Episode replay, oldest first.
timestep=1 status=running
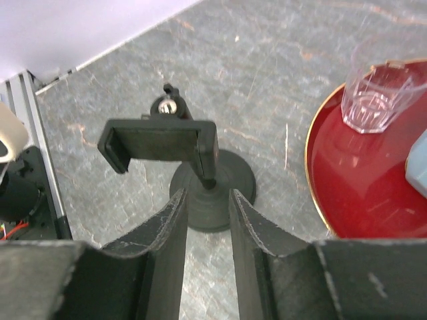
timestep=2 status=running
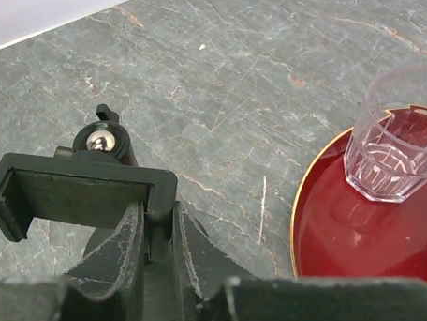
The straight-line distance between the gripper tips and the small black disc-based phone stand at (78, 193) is 0.035 m.
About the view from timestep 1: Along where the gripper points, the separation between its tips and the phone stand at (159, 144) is 0.038 m.
